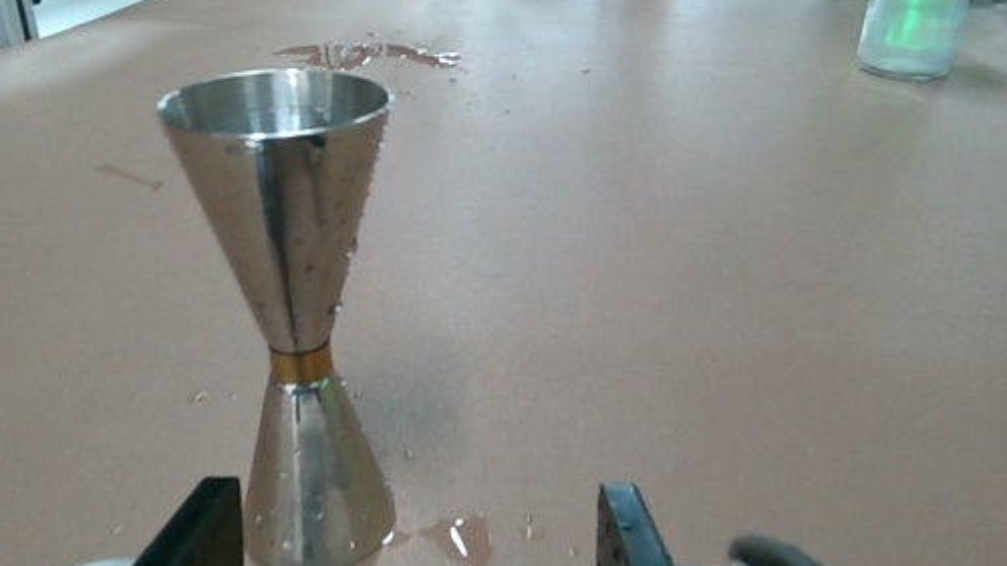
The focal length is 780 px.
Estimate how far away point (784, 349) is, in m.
0.289
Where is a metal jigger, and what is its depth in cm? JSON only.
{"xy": [274, 146], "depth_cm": 14.5}
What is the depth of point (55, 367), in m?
0.276
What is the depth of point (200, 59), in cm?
68.9
